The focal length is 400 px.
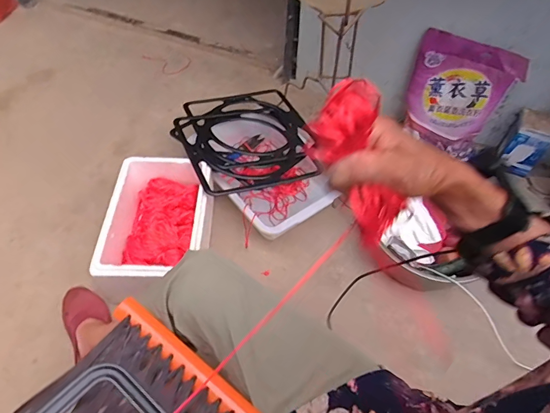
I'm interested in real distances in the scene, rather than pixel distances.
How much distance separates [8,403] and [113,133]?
796 millimetres

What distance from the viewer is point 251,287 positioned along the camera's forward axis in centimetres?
56.5

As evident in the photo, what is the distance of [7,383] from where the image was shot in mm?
803

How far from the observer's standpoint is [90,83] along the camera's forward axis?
140.5cm

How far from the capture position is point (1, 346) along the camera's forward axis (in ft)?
2.767

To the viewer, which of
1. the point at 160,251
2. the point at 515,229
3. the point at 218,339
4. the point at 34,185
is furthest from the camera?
the point at 34,185

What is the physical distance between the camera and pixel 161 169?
1.035m

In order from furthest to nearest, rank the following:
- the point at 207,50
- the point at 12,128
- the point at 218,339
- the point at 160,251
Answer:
the point at 207,50, the point at 12,128, the point at 160,251, the point at 218,339

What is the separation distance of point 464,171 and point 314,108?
43.67 inches

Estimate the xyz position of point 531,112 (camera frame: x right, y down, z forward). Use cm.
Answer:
(71.0, -26.0, 109.6)

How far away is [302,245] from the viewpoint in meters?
0.989

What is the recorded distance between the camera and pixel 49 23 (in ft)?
5.424

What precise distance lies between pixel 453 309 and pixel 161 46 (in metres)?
1.418

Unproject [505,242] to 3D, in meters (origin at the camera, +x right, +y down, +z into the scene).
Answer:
(0.218, 0.034, 0.375)

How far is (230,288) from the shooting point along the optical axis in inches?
21.47

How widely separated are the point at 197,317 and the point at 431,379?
59.0 centimetres

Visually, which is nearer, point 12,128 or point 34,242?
point 34,242

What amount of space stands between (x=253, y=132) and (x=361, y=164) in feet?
3.355

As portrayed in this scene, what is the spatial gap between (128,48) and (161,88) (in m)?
0.275

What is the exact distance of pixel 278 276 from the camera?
98.8 centimetres

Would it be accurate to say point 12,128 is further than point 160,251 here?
Yes

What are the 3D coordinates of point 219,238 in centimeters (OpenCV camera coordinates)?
(-14.5, 8.4, 103.7)
